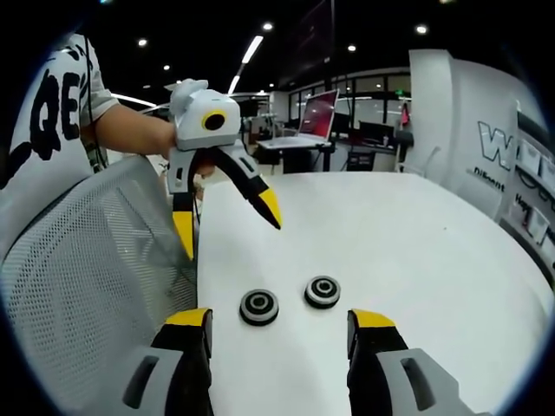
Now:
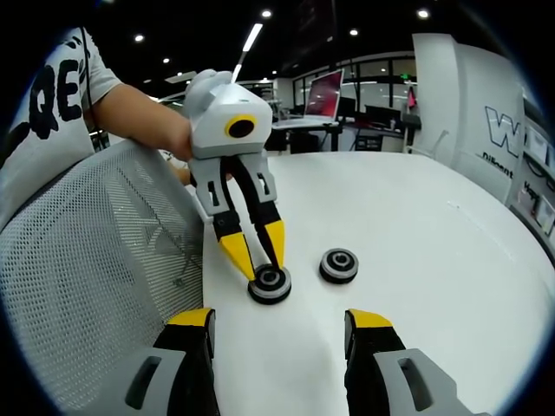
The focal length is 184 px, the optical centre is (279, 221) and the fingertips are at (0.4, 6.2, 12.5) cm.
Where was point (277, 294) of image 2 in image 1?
[265, 317]
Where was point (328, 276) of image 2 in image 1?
[312, 302]
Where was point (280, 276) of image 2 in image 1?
[268, 301]
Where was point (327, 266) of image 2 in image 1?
[311, 293]
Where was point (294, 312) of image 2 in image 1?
[281, 333]
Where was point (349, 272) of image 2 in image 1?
[332, 298]
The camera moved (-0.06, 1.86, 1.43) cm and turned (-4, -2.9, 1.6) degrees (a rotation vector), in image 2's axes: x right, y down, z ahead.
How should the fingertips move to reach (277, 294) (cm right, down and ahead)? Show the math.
In image 1: (265, 317)
Lens distortion: small
With the camera's turn undone = (265, 317) rotated by (4, 2.9, -1.6) degrees = (277, 301)
Disparity in y = 301 - 294 = 7 px, too small to triangulate
Depth by eye ≈ 15.9 cm
Right of the camera ≈ -0.2 cm
Down from the camera ≈ 6.7 cm
Offset = (right, down, depth) - fingertips = (-0.2, 6.7, 15.9) - (0.4, 6.2, 12.5) = (-0.6, 0.5, 3.4) cm
Between the fingers? no
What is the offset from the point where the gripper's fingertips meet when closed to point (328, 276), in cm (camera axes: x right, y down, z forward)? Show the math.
In image 1: (312, 302)
Lens distortion: too large to triangulate
Depth by eye ≈ 18.3 cm
Right of the camera ≈ 5.1 cm
Down from the camera ≈ 5.9 cm
Offset = (right, down, depth) - fingertips = (5.1, 5.9, 18.3) - (0.4, 6.2, 12.5) = (4.7, -0.3, 5.8) cm
Between the fingers? no
